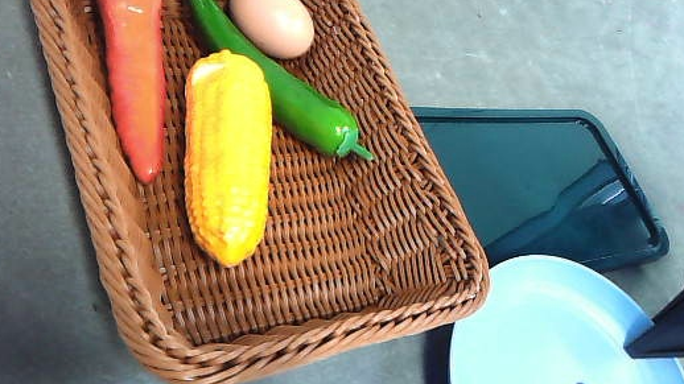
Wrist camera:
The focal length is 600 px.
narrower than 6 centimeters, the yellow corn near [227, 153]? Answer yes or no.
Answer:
yes
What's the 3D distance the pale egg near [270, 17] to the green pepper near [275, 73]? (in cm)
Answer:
My estimate is 4.2 centimeters.
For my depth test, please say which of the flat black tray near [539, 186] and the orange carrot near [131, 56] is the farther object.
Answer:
The flat black tray is deeper.
